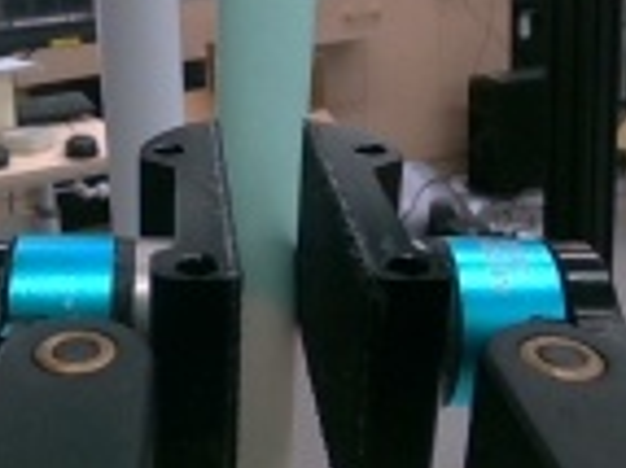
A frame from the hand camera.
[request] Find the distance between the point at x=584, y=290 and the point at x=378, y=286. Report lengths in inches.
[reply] 0.8 inches
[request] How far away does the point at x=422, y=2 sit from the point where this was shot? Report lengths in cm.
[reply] 328.5 centimeters
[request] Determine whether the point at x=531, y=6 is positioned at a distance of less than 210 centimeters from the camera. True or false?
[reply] false
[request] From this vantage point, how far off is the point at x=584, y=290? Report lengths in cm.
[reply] 8.7 centimeters
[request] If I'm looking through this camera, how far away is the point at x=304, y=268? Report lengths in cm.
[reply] 10.1 centimeters
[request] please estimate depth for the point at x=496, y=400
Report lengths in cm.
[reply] 7.4 centimeters
